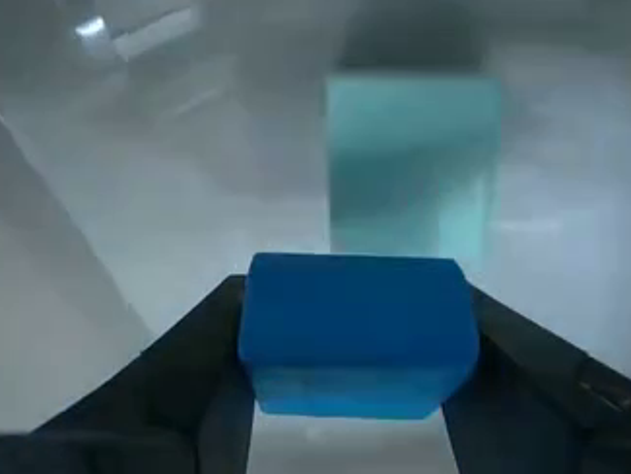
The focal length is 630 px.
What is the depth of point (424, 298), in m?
0.083
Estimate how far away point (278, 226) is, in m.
0.145
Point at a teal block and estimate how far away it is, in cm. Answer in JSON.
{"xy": [414, 166], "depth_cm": 11.0}
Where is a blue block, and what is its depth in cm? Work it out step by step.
Pixel: (356, 335)
Edge pixels: (240, 332), (478, 340)
Apparent size = √((478 - 240)² + (340 - 332)²) = 238 px
True size ≈ 3.0 cm
Distance = focal length × true size / apparent size = 630 × 3.0 / 238 = 7.9 cm
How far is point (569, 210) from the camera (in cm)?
13.7
